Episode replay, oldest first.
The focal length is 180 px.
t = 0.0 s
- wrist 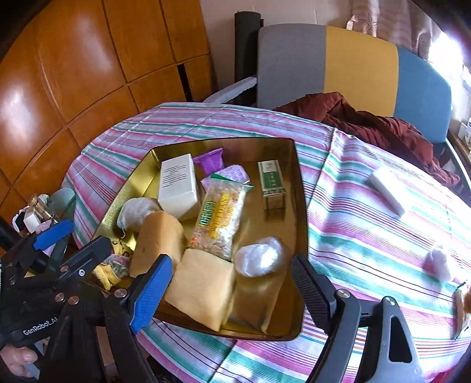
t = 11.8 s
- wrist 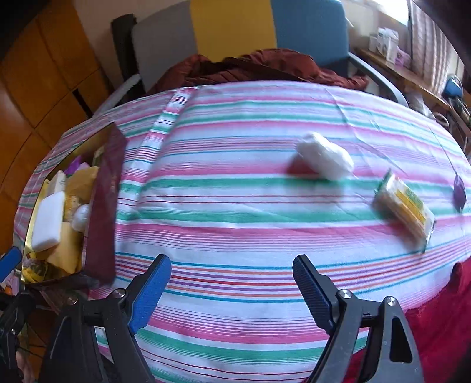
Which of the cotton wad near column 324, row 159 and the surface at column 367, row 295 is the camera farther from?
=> cotton wad near column 324, row 159
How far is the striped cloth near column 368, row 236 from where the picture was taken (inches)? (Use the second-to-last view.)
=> 7.8
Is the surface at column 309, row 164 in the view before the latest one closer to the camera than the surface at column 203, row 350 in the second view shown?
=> no
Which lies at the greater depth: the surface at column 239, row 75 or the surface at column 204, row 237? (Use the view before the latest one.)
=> surface at column 239, row 75
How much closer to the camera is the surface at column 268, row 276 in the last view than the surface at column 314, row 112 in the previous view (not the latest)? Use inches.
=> 12.1
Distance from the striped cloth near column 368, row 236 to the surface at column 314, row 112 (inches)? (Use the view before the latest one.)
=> 16.6
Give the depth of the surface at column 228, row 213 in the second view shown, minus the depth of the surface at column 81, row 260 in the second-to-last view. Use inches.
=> 4.0
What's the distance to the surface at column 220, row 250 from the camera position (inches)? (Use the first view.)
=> 7.9
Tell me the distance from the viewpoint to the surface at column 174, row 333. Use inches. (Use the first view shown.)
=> 6.4
